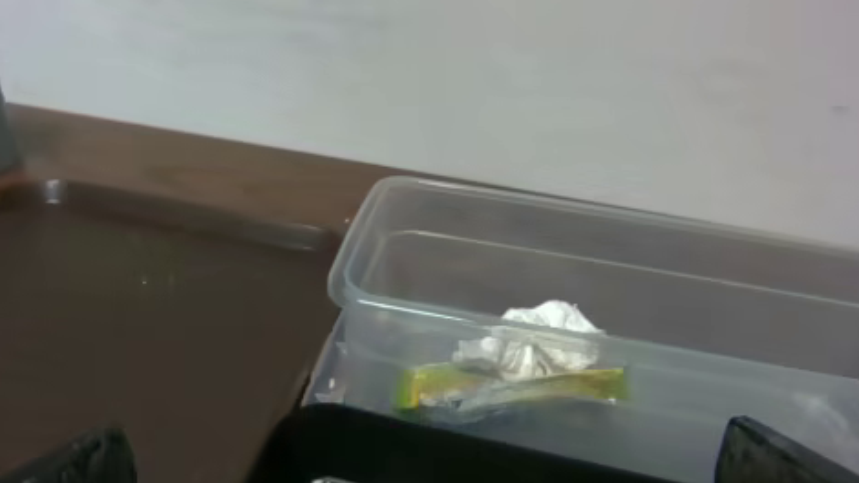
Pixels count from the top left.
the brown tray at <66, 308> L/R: left
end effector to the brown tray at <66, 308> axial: 0.25 m
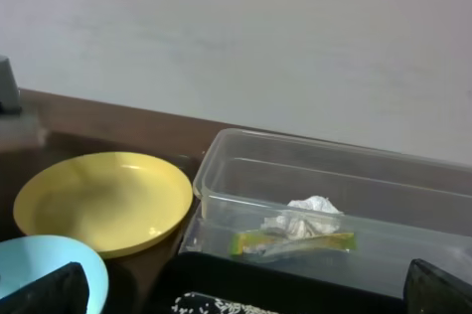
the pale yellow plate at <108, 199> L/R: left
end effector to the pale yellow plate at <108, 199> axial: 0.26 m
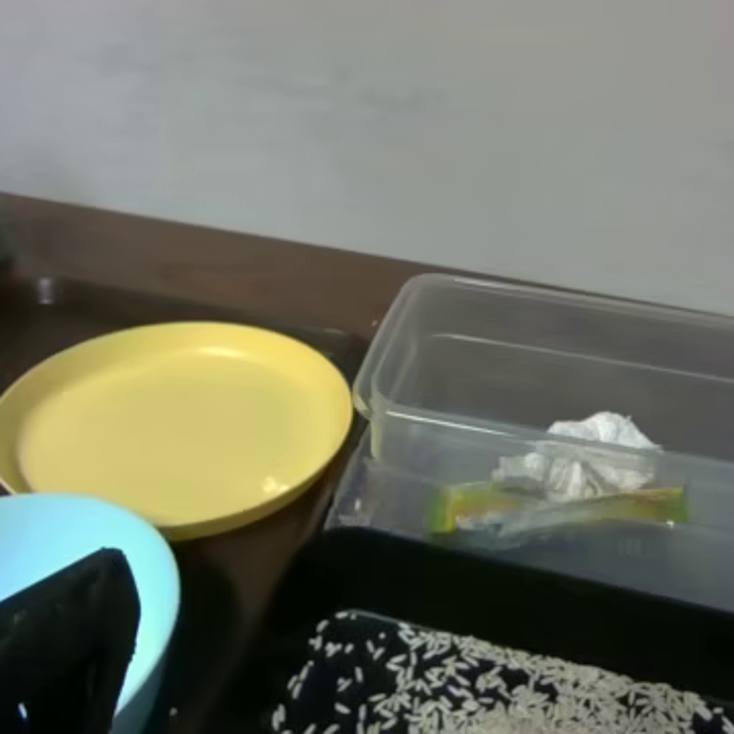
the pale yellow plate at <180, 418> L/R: left
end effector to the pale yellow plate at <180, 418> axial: 0.26 m
